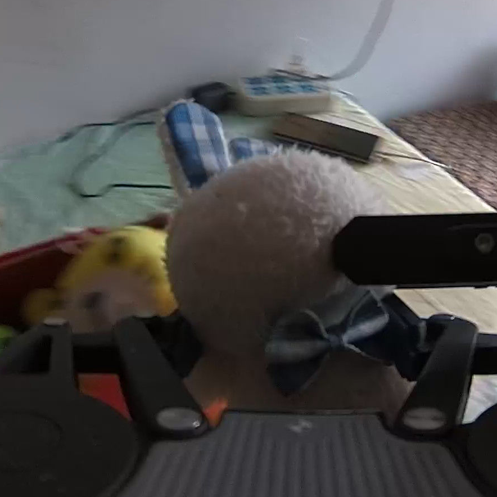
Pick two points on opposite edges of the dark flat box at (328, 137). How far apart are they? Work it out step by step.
Real size ≈ 16.3 cm
Edge pixels: (272, 122), (375, 151)
Size in the image = √((375 − 272)² + (151 − 122)²) = 107 px
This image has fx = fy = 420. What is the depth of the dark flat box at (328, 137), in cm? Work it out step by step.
Depth = focal length × real size / size in the image = 420 × 16.3 / 107 = 64.0 cm
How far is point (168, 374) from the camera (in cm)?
7.4
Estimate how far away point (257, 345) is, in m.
0.113
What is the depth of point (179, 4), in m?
0.591
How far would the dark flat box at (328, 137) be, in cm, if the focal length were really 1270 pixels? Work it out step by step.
Depth = focal length × real size / size in the image = 1270 × 16.3 / 107 = 193.5 cm
